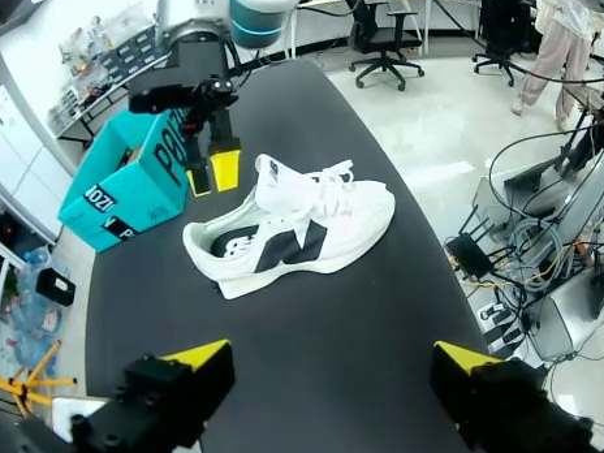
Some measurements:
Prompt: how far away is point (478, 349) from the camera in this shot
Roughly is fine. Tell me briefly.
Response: 0.3 m.

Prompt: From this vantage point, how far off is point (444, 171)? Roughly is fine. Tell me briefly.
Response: The depth is 1.4 m.

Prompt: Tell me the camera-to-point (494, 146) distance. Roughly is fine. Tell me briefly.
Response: 1.4 m, roughly.

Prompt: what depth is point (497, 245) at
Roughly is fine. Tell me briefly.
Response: The camera is 0.9 m from point (497, 245).

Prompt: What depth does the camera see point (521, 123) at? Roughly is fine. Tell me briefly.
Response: 1.5 m or so.

